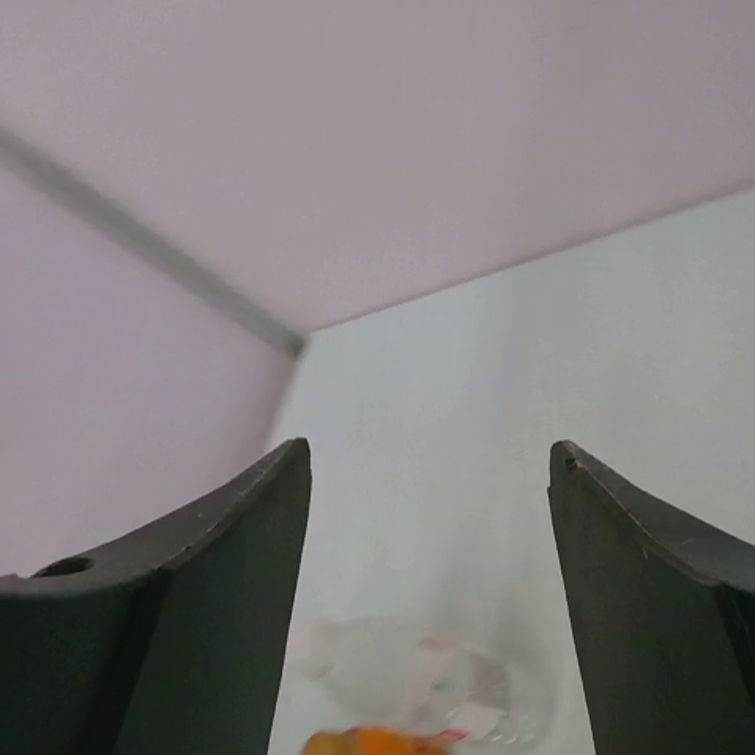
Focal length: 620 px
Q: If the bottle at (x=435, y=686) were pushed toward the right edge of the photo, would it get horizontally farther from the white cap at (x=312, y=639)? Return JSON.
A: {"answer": "yes"}
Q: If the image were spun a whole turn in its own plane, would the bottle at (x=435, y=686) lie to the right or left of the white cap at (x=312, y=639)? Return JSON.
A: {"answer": "right"}
